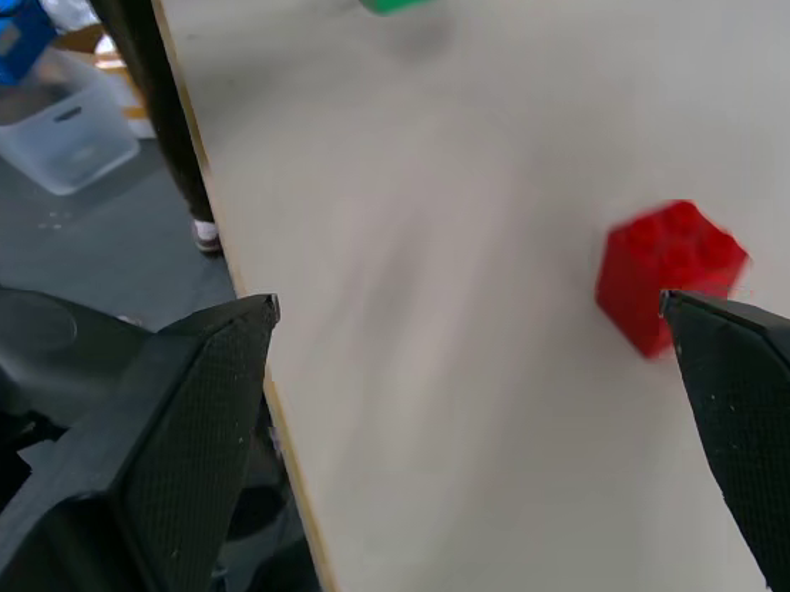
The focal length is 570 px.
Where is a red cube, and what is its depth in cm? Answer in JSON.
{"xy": [662, 273], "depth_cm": 17.6}
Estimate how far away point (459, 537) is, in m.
0.16
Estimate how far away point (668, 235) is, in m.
0.18
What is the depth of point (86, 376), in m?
0.40
